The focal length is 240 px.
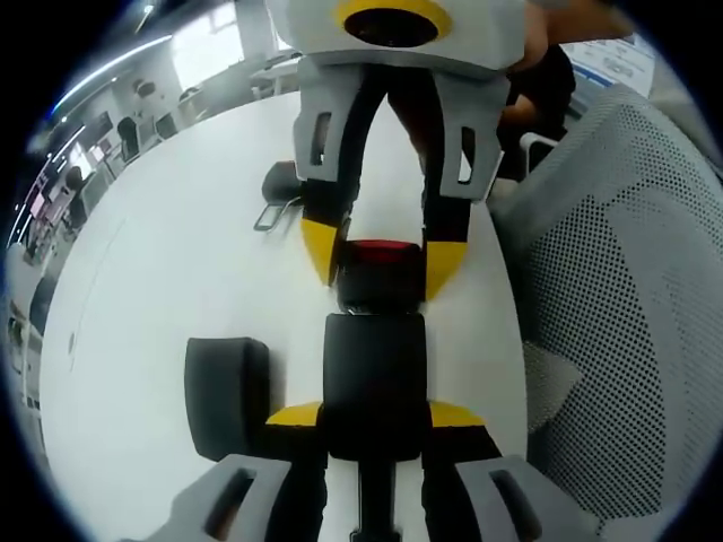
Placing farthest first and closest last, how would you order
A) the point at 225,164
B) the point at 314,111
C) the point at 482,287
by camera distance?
1. the point at 225,164
2. the point at 482,287
3. the point at 314,111

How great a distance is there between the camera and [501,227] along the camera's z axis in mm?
197

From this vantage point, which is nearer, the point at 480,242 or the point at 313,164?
the point at 313,164

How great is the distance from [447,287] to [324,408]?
108 millimetres

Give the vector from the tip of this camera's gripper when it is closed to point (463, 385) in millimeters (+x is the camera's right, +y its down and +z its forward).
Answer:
(51, 0, 9)

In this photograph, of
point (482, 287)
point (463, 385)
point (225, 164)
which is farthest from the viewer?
point (225, 164)

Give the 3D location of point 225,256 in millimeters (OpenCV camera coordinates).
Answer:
(-118, -24, 169)

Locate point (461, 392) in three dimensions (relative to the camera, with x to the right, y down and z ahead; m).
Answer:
(0.052, 0.062, 0.123)

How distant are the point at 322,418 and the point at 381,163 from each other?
0.23 meters

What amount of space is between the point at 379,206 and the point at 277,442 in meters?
0.18

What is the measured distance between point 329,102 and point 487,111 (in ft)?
0.23

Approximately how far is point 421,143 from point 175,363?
0.21 metres

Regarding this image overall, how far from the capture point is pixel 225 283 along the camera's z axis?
15.7 cm

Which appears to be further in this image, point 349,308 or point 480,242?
point 480,242

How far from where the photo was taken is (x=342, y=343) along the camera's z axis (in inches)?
4.19

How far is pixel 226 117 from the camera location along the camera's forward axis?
37.2 centimetres

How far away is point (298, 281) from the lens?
0.16 metres

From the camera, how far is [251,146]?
26.3cm

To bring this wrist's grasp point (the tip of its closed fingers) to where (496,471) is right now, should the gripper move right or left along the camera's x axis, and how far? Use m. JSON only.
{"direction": "right", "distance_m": 0.032}

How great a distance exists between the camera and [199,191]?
0.22 meters

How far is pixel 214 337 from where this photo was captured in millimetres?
137

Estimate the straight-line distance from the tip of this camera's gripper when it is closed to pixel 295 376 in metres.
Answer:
0.05

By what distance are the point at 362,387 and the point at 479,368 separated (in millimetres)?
77

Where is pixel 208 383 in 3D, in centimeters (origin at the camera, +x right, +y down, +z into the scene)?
(-8.9, 5.3, 10.2)

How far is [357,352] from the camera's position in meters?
0.10

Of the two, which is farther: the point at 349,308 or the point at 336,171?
the point at 349,308

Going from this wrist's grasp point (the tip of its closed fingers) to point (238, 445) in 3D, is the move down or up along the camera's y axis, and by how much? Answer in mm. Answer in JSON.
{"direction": "down", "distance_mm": 23}
